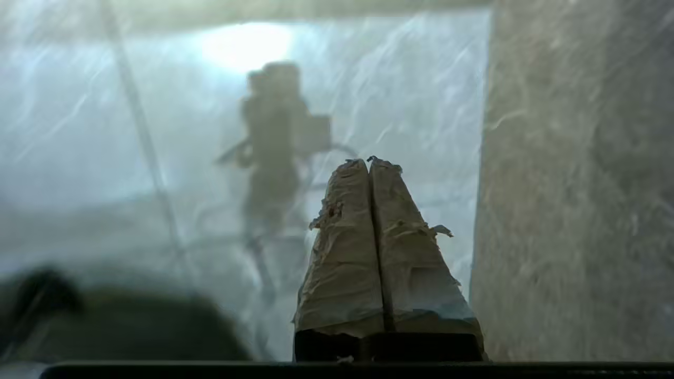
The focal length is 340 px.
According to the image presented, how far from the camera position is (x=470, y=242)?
620 mm

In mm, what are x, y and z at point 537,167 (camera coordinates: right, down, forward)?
(270, -33, 460)

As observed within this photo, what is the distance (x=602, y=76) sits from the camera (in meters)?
0.347

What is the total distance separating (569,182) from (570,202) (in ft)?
0.083

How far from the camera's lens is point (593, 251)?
15.73 inches

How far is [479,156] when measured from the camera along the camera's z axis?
1.848 ft

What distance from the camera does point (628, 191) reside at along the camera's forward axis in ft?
1.122

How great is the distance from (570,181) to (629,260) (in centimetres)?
10.4

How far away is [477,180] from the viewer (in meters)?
0.582

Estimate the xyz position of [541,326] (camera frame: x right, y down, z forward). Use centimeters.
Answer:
(31.0, 20.7, 51.9)

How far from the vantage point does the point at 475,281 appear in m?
0.664

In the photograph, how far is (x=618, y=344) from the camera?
0.394 m

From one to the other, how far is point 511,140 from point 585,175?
0.126 m

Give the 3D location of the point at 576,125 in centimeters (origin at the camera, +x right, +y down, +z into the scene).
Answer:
(27.4, -7.7, 38.9)

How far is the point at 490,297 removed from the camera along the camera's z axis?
63.0cm

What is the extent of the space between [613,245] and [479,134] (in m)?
0.245
